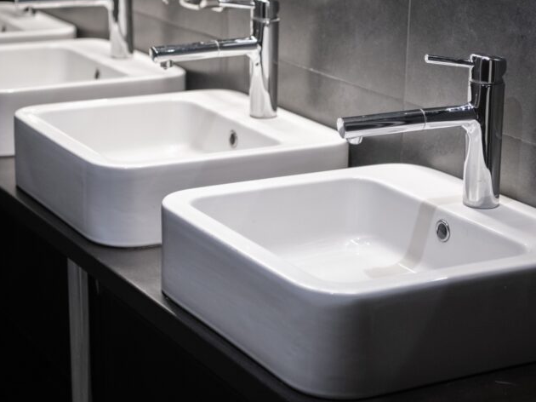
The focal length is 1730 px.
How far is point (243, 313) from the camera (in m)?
2.025
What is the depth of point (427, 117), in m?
2.179
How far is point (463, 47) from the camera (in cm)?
229.5
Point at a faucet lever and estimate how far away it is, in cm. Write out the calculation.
Pixel: (476, 66)
Edges: (424, 57), (505, 71)
Size in the image = √((505 − 424)² + (71 − 57)²) = 82 px
Real size ≈ 10.3 cm
Distance from the camera = focal length × real size ÷ size in the image = 1730 × 10.3 ÷ 82 = 217.3 cm
